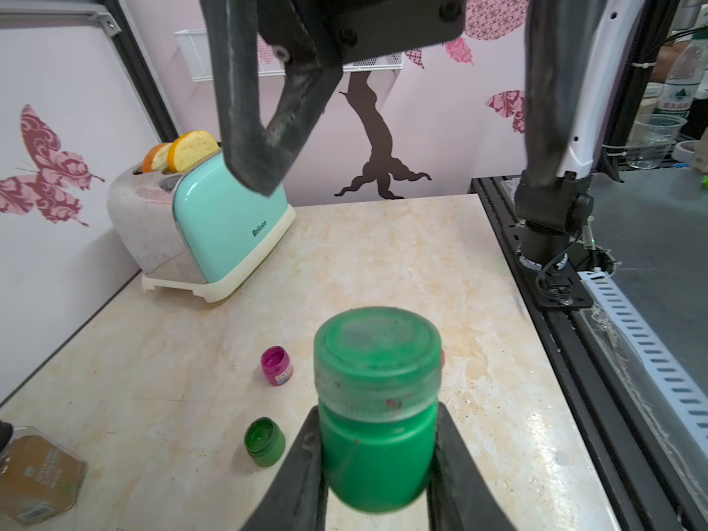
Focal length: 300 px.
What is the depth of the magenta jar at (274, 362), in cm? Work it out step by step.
Real span ≈ 4.4 cm
Opposite edges: (268, 349), (285, 383)
Span in the image = √((285 − 268)² + (383 − 349)²) = 38 px
Distance from the camera = focal length × real span ÷ span in the image = 300 × 4.4 ÷ 38 = 34.7 cm
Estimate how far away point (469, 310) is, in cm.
42.7
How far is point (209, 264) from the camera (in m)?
0.465
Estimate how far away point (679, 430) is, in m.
0.281
